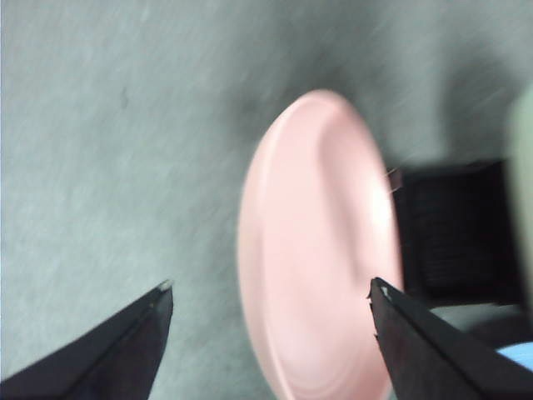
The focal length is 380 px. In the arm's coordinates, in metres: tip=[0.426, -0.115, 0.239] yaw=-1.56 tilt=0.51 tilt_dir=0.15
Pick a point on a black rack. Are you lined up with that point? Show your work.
Black rack: at (450, 228)
Going straight down, the gripper lands at: (288, 276)
Error right in the image ≈ 0.131 m
Error up in the image ≈ 0.033 m
Image right, in the arm's axes = (cos(yaw), sin(yaw)) = (cos(-1.56), sin(-1.56)) = (0.011, -1.000)
Image up, in the arm's axes = (-sin(yaw), cos(yaw)) = (1.000, 0.011)
Move = error right · image right + error up · image up = 0.131 · (0.011, -1.000) + 0.033 · (1.000, 0.011) = (0.034, -0.131) m
Target = tip + move = (0.426, -0.115) + (0.034, -0.131) = (0.460, -0.246) m
Distance to move = √(0.034² + (-0.131)²) = 0.135 m
Lined up (within 0.02 m)? 0.135 ≥ 0.02, so no
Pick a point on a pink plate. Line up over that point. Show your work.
Pink plate: at (321, 251)
Going straight down, the gripper lands at: (288, 276)
Error right in the image ≈ 0.021 m
Error up in the image ≈ 0.015 m
Image right, in the arm's axes = (cos(yaw), sin(yaw)) = (cos(-1.56), sin(-1.56)) = (0.011, -1.000)
Image up, in the arm's axes = (-sin(yaw), cos(yaw)) = (1.000, 0.011)
Move = error right · image right + error up · image up = 0.021 · (0.011, -1.000) + 0.015 · (1.000, 0.011) = (0.015, -0.021) m
Target = tip + move = (0.426, -0.115) + (0.015, -0.021) = (0.441, -0.136) m
Distance to move = √(0.015² + (-0.021)²) = 0.026 m
Lined up already (within 0.02 m)? 0.026 ≥ 0.02, so no
